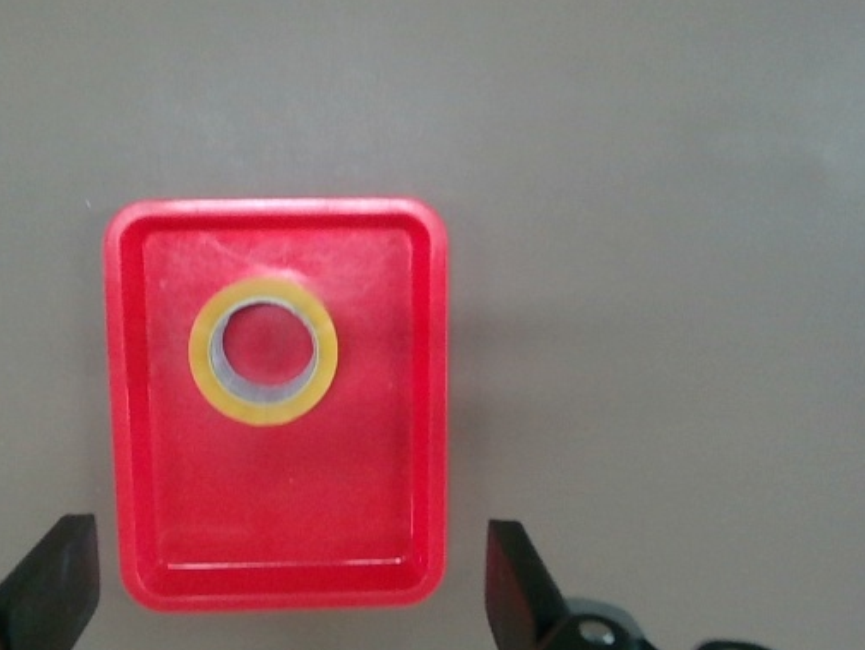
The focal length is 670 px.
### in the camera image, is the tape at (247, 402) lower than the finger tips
no

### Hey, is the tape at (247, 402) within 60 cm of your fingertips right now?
yes

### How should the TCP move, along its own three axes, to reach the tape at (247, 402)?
left 5.7 cm, down 6.0 cm and forward 33.1 cm

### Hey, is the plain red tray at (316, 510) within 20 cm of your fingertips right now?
no

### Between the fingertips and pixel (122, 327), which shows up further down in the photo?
the fingertips

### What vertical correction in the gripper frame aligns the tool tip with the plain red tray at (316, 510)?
down 16.9 cm

